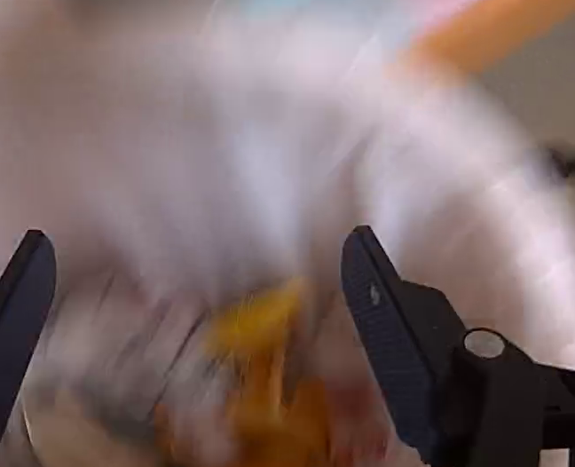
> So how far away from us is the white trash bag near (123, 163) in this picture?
Looks like 20.8cm.
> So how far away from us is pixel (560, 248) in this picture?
Looks like 14.4cm.
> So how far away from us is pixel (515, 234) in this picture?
Looks like 14.6cm.
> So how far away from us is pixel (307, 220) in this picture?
Looks like 22.4cm.
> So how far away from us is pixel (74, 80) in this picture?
Looks like 17.0cm.
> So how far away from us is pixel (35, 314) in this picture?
Looks like 10.0cm.
